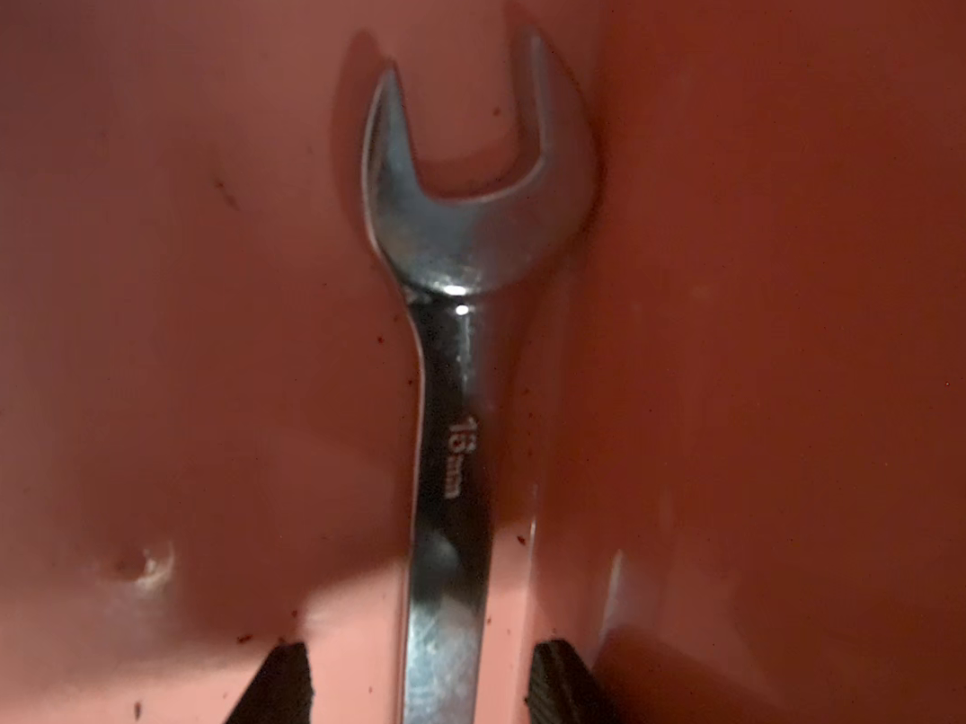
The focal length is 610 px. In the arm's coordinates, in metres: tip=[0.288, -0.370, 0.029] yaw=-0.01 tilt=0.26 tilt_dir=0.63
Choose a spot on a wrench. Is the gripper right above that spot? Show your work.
Wrench: at (446, 467)
Where the gripper would land: (410, 630)
Offset right in the image ≈ 0.006 m
Offset up in the image ≈ 0.028 m
Image right, in the arm's axes = (cos(yaw), sin(yaw)) = (cos(-0.01), sin(-0.01)) = (1.000, -0.010)
Image up, in the arm's axes = (-sin(yaw), cos(yaw)) = (0.010, 1.000)
Move = offset right × image right + offset up × image up = 0.006 × (1.000, -0.010) + 0.028 × (0.010, 1.000) = (0.006, 0.028) m
New position = tip + move = (0.288, -0.370) + (0.006, 0.028) = (0.294, -0.342) m
Distance to move = √(0.006² + 0.028²) = 0.029 m
Lined up (within 0.02 m)? 0.029 ≥ 0.02, so no
